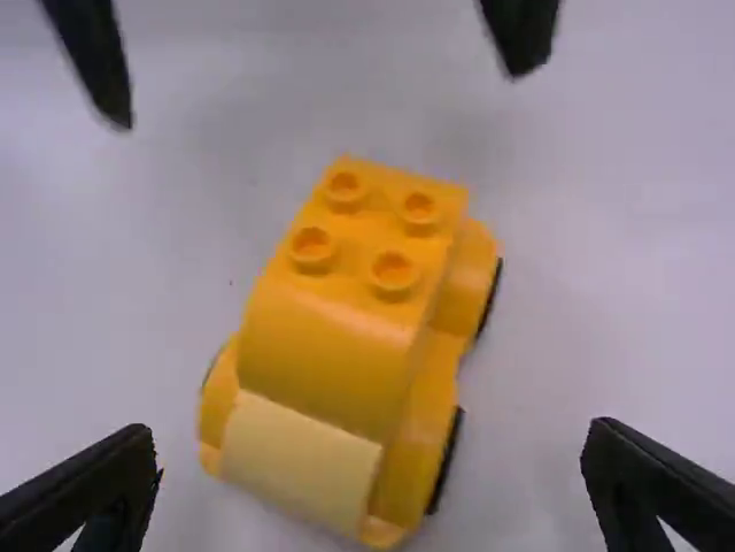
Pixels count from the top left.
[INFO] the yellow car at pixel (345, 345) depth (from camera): 8.3 cm.
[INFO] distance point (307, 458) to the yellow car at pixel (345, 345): 2.5 cm.
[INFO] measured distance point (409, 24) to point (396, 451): 23.5 cm.
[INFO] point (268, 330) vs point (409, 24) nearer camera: Point (268, 330).
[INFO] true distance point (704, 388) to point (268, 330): 13.1 cm.
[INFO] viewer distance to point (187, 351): 14.0 cm.
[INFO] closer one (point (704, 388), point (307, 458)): Point (307, 458).
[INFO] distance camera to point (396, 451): 9.4 cm.
